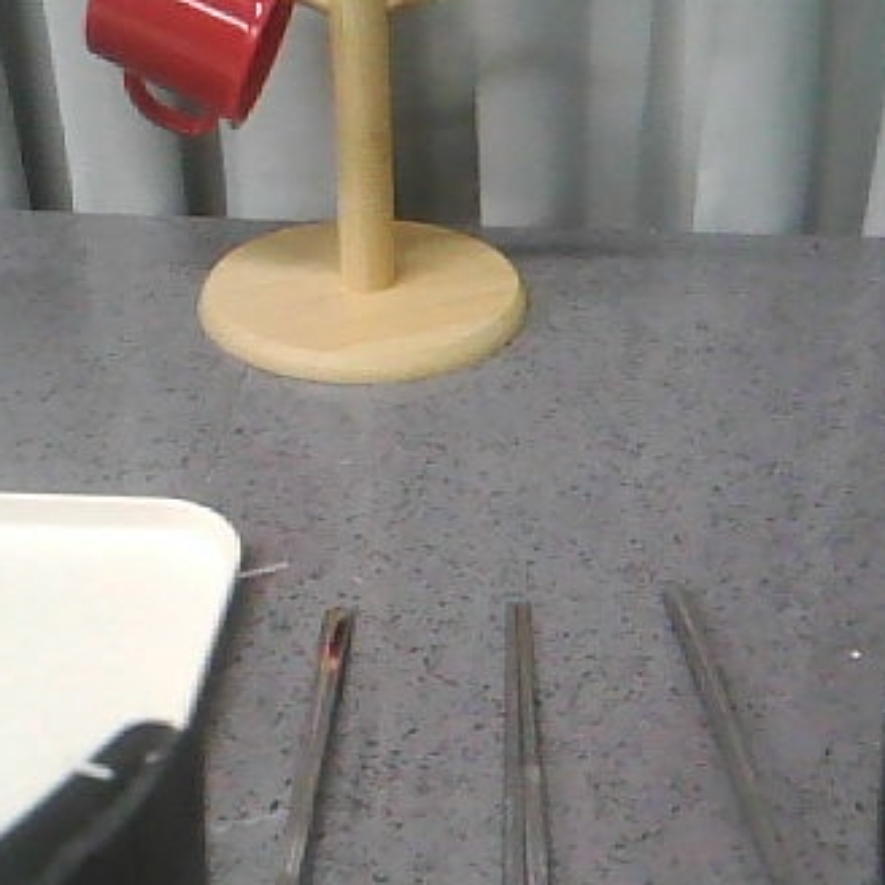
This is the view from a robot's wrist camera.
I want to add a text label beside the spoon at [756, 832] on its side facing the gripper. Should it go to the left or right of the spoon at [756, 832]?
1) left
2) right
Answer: 1
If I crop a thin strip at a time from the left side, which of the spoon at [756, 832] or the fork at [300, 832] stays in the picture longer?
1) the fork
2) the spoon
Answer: 2
